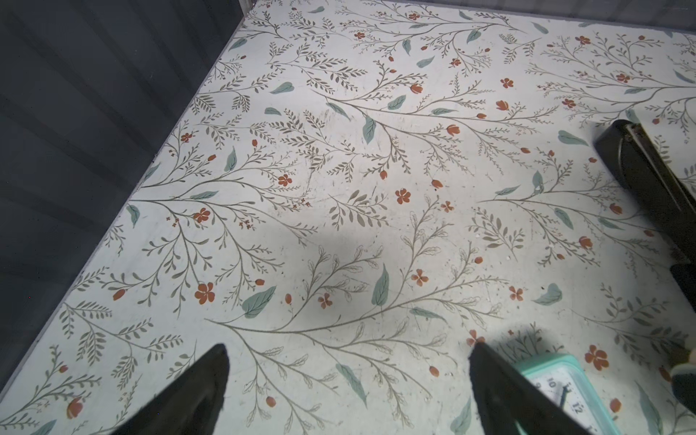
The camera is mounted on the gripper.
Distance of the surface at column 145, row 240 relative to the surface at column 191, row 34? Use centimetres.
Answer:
30
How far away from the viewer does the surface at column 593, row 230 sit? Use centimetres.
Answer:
24
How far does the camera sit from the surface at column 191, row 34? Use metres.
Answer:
0.36
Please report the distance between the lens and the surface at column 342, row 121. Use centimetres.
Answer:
30
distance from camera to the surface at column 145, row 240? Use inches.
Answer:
10
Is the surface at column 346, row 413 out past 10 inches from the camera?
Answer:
no
